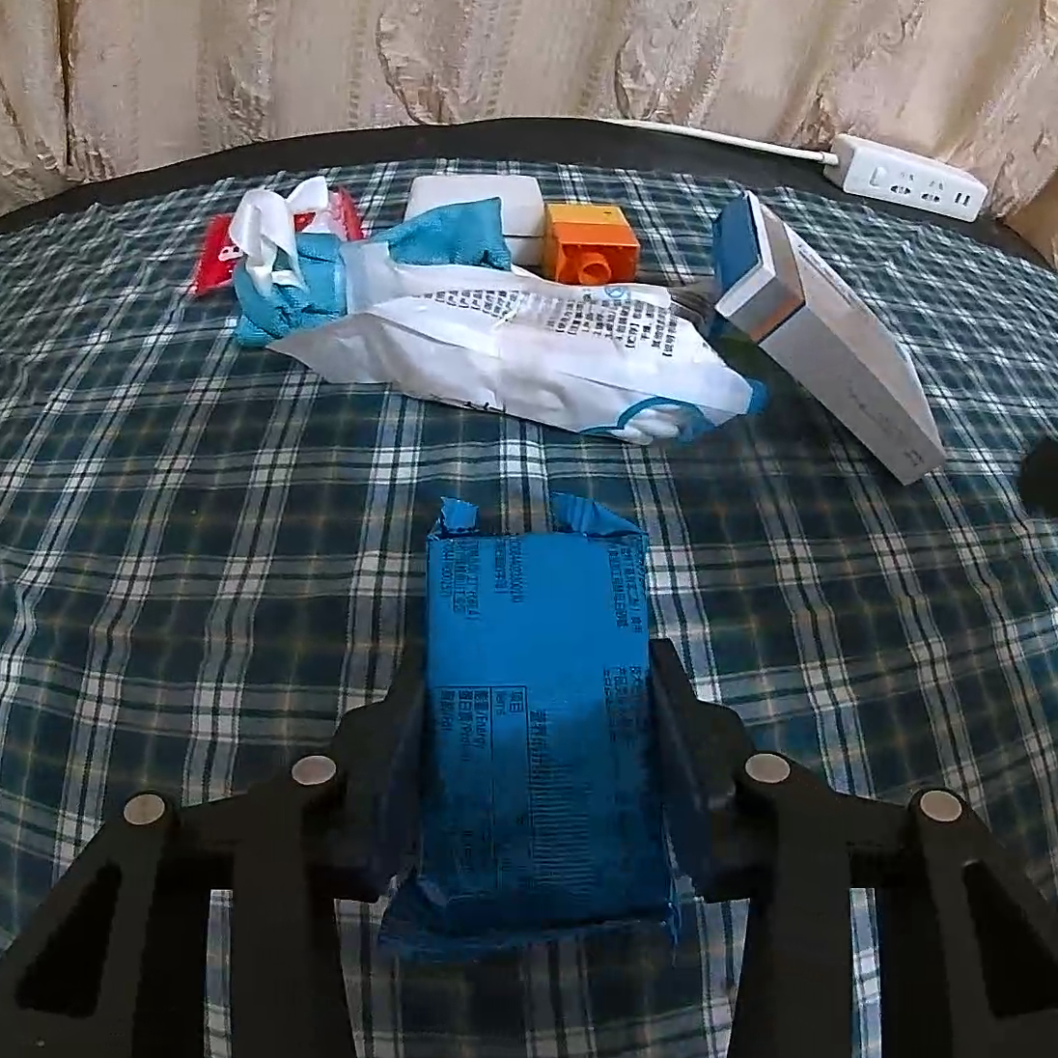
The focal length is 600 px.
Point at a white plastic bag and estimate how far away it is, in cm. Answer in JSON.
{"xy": [625, 369], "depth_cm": 15.1}
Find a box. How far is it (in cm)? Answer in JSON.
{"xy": [780, 291], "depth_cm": 14.4}
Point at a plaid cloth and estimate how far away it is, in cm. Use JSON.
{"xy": [83, 552], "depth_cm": 14.1}
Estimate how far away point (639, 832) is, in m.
0.090
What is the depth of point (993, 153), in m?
0.371
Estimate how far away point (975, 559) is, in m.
0.166
